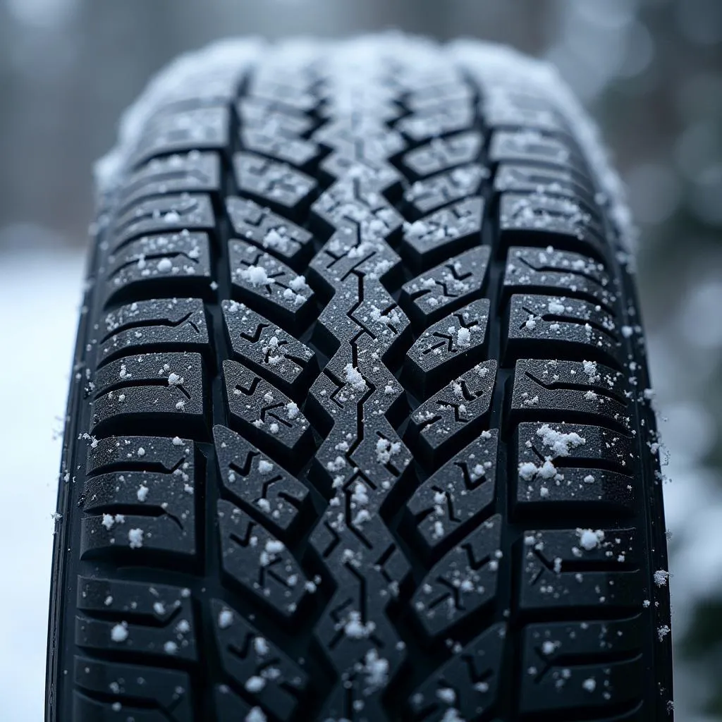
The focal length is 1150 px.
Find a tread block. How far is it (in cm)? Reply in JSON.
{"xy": [455, 493], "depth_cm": 38.5}
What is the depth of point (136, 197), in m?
0.48
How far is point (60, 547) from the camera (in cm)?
39.7
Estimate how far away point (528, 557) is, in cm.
37.7
